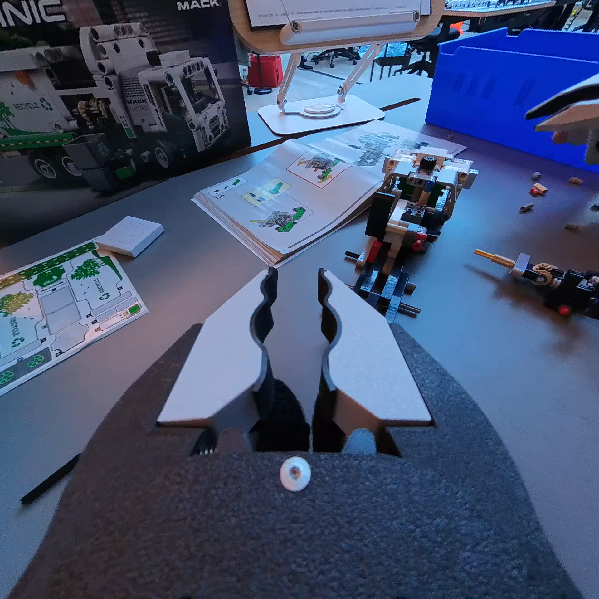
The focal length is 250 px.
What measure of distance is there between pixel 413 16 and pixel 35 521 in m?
0.65

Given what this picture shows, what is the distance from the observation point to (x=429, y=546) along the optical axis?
0.04m

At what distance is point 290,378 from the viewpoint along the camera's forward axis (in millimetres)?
178

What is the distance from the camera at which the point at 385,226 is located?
0.20m

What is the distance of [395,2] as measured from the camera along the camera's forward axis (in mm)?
362

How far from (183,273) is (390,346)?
21.9 centimetres

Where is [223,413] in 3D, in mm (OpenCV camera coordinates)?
(-20, 29, 65)

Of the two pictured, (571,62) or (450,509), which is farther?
(571,62)

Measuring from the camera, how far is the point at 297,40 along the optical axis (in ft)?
1.10

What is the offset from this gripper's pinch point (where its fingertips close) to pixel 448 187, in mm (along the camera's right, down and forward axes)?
(130, -84, 66)

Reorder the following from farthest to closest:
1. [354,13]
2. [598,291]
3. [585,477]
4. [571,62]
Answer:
[354,13], [571,62], [598,291], [585,477]

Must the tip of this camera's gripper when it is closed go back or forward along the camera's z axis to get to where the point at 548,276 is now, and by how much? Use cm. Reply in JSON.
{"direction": "forward", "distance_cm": 4.7}

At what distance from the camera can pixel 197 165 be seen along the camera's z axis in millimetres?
380

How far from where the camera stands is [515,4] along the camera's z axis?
235.3cm

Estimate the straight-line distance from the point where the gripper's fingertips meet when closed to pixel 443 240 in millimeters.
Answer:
192

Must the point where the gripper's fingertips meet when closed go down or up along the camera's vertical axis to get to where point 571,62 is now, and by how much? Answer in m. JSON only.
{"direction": "up", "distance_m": 0.262}

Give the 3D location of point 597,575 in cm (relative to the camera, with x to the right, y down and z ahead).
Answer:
(13.8, 12.7, 11.6)

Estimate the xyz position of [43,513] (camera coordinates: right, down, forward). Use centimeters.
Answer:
(-13.9, 11.7, 13.7)

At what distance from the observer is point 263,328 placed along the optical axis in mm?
103

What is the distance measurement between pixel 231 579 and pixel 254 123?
0.60 meters

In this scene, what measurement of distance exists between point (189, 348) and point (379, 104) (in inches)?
25.57

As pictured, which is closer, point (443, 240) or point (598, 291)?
point (598, 291)

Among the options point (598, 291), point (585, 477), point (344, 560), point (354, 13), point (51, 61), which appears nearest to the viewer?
point (344, 560)

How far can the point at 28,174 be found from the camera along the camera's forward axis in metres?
0.26

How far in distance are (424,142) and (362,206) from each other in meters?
0.23

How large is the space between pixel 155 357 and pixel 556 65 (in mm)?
545
